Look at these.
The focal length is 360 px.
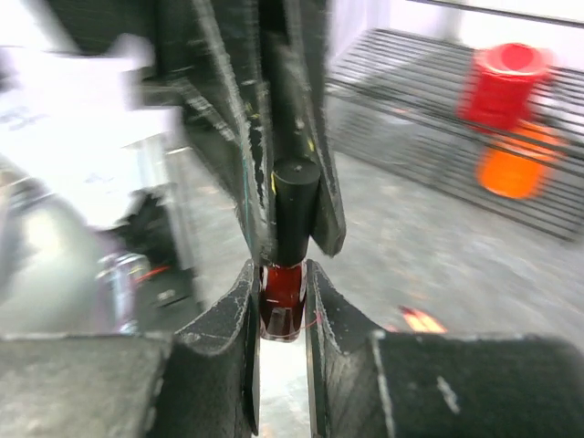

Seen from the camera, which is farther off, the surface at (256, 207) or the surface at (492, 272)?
The surface at (492, 272)
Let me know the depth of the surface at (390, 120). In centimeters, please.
71.2 centimeters
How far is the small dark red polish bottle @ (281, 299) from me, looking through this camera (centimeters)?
12.7 centimeters
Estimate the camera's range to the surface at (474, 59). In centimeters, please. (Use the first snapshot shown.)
77.4 centimeters
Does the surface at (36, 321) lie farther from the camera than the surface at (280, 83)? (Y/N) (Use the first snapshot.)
Y
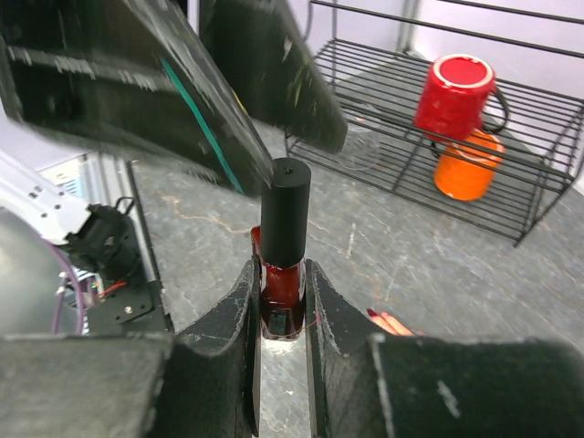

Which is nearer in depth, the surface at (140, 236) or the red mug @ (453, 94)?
The red mug @ (453, 94)
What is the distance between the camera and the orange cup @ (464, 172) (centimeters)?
55.7 centimeters
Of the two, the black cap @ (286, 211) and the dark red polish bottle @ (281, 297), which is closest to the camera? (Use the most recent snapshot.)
The black cap
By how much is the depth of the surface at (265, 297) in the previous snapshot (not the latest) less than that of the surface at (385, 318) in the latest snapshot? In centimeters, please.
37.8 centimeters
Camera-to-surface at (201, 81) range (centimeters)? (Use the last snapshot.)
8.9 centimeters
